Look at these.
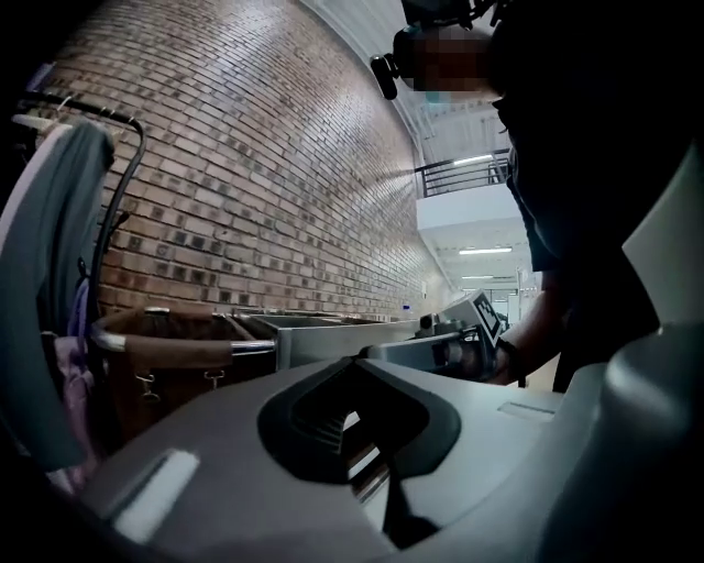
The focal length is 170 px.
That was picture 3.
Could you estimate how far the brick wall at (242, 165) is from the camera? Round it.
23 inches
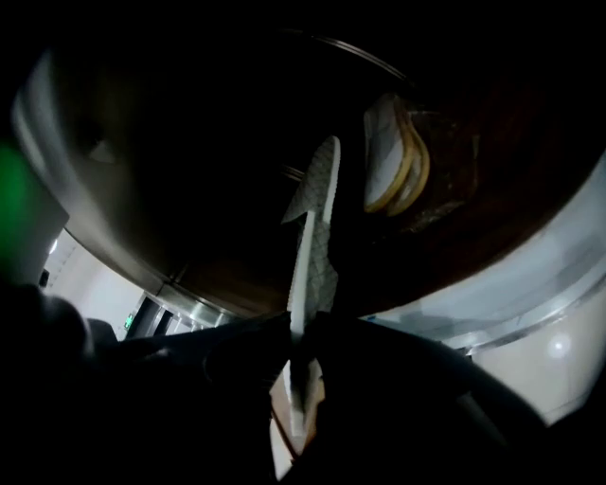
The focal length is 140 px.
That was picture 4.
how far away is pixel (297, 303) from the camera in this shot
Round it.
4 inches
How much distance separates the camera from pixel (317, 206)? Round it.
4 inches
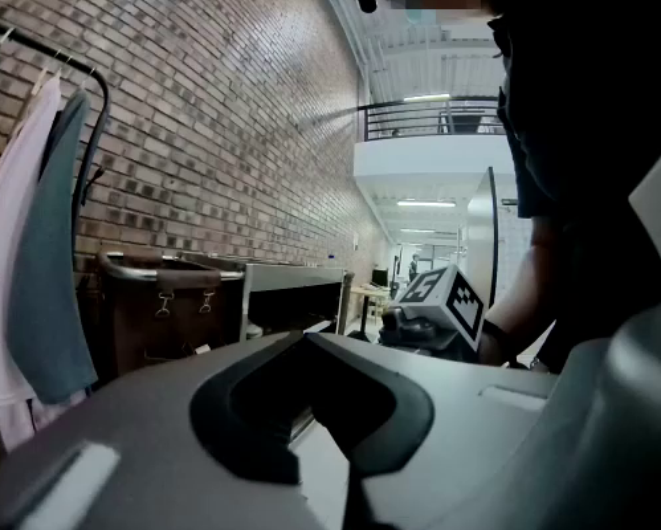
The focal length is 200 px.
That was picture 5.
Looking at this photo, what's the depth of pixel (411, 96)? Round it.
148 inches
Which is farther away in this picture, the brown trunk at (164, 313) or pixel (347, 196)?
pixel (347, 196)
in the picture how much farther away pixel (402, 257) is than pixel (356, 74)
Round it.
104 inches
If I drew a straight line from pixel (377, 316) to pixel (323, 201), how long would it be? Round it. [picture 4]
4 inches
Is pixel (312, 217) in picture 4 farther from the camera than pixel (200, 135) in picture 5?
no
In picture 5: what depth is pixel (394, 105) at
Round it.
113 inches
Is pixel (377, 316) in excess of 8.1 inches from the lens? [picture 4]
no
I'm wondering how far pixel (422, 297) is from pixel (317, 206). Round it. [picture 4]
4 inches
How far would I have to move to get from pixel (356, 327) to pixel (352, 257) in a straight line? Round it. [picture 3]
33 inches
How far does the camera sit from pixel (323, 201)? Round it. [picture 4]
4 inches
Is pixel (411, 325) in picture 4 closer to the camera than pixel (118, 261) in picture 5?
yes
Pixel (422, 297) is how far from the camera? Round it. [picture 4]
2 inches
